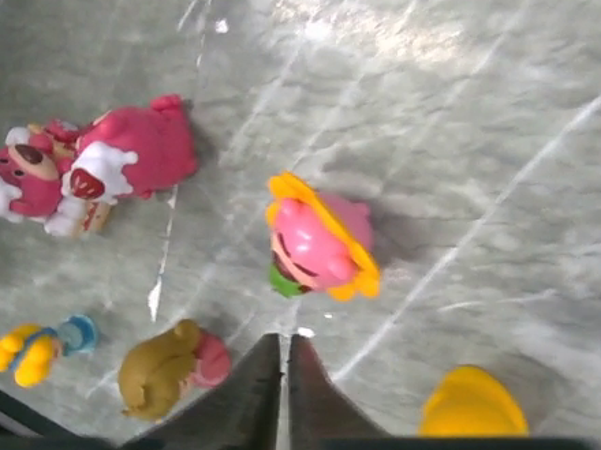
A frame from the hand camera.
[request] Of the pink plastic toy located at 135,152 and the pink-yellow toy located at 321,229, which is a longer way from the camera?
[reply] pink plastic toy
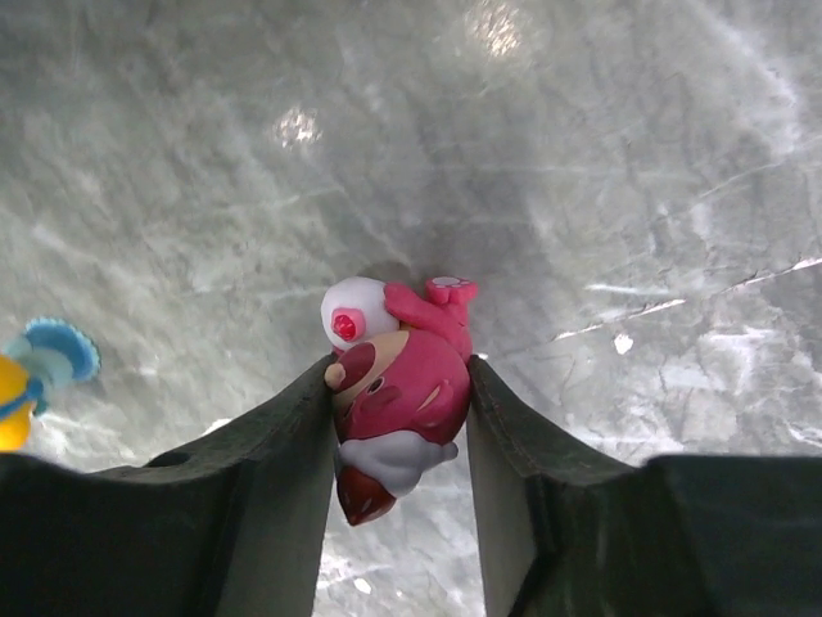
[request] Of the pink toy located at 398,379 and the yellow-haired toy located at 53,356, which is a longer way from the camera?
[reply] yellow-haired toy
